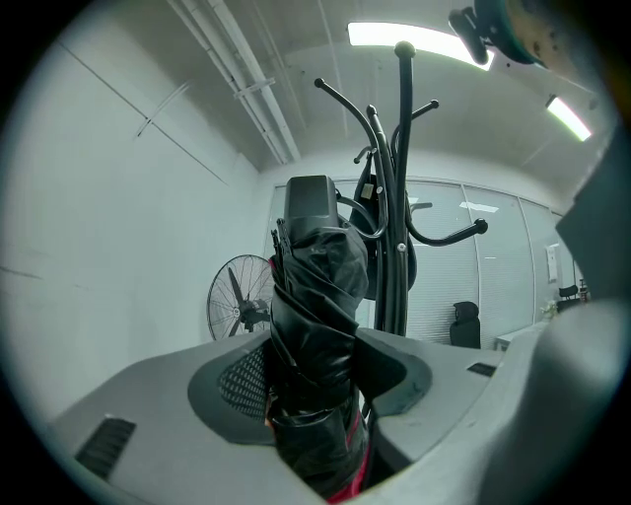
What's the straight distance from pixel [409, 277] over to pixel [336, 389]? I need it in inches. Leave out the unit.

8.9

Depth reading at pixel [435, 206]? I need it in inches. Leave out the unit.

51.9

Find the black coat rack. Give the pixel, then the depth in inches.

[399, 197], 7.3 in

